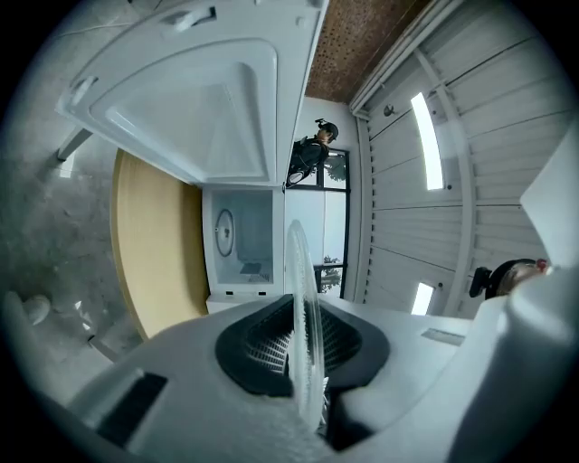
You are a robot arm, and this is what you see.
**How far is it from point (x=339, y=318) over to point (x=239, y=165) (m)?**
around 0.260 m

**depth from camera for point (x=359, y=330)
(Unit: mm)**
around 55 mm

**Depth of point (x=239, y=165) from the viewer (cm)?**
around 22.5 cm

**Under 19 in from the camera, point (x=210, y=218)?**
yes

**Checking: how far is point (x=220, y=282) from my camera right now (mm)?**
around 370 mm

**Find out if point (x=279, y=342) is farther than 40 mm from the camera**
yes

